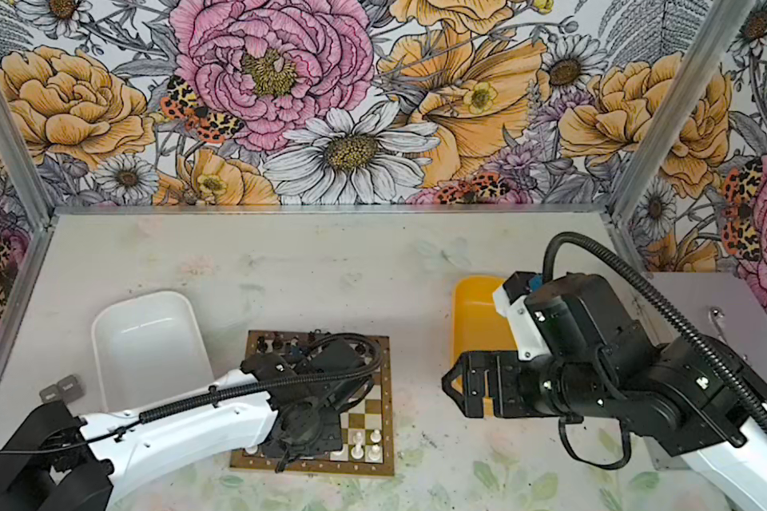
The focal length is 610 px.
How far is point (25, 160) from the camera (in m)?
1.174
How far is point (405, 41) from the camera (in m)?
1.017
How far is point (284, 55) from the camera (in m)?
1.033
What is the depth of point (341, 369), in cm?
66.7
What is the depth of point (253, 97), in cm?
109.0
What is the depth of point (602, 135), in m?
1.163
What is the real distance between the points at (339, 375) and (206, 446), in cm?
18.0
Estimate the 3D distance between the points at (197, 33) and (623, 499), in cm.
96.4
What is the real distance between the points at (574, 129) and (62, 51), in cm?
93.2
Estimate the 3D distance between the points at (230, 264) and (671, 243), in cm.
82.2
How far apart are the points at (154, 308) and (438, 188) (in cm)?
63.3
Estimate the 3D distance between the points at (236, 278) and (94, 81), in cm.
43.1
